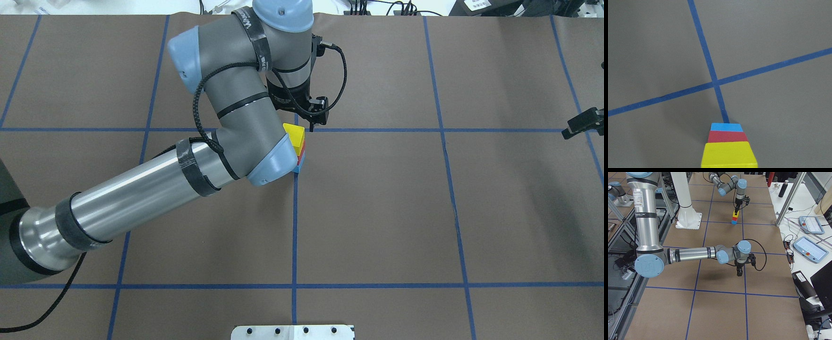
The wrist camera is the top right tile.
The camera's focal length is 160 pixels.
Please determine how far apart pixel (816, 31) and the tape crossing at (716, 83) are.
It comes to 19.3 cm.

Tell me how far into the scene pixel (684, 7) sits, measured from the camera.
Maybe 27.1 cm.

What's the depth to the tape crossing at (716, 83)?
Maybe 28.1 cm.

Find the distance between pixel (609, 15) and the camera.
Approximately 27.0 cm.

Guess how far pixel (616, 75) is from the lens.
Approximately 27.7 cm.

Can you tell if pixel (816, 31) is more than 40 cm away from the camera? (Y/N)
N.

